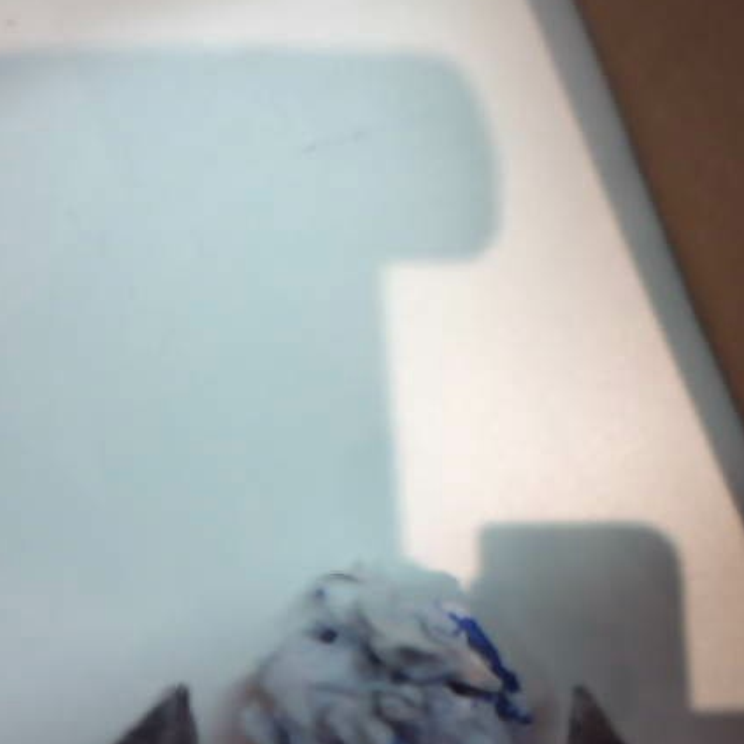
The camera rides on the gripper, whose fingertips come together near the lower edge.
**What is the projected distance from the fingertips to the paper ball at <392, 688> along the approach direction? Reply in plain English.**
The forward distance from the fingertips along the gripper's axis to the paper ball at <392, 688> is 0.016 meters.

